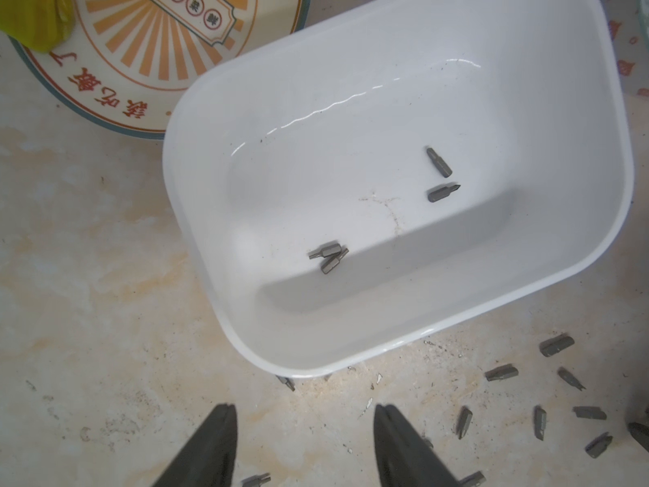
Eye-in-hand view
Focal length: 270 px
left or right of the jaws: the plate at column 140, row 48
left
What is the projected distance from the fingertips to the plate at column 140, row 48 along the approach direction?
roughly 165 mm
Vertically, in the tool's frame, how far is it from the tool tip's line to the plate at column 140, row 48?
up by 122 mm
